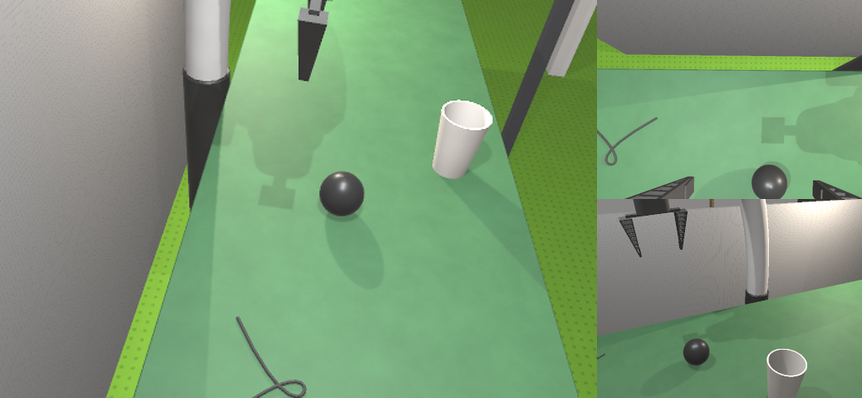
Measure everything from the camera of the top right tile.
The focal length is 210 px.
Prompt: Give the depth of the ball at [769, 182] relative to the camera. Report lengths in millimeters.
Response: Approximately 347 millimeters.

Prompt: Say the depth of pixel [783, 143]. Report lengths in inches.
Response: Estimated at 16.4 inches.

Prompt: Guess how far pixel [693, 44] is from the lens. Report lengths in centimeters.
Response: Estimated at 116.4 centimeters.

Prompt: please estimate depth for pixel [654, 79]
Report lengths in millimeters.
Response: Looks like 440 millimeters.

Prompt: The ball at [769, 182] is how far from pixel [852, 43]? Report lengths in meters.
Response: About 1.022 meters, straight-line.

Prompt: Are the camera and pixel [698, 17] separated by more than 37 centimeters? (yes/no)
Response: yes

